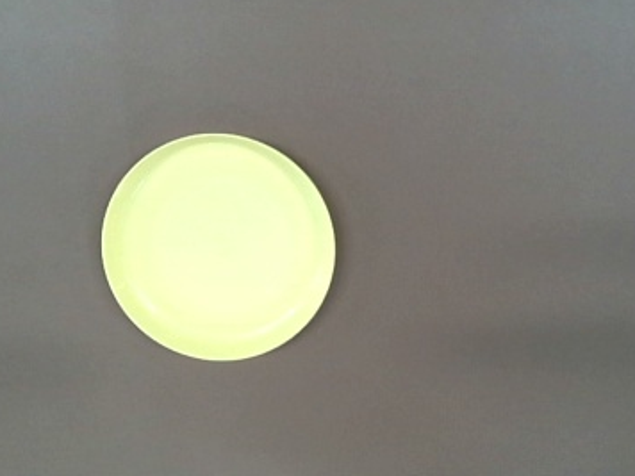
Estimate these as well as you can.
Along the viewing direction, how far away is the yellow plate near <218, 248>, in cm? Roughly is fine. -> Maybe 56 centimetres.
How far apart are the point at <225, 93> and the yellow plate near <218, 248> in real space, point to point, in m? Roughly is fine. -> Approximately 0.12 metres.
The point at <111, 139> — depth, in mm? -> Around 544 millimetres.
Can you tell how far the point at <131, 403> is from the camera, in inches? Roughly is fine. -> Approximately 23 inches.
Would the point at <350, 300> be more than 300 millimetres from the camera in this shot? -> Yes.
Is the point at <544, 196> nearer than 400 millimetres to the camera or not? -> No.
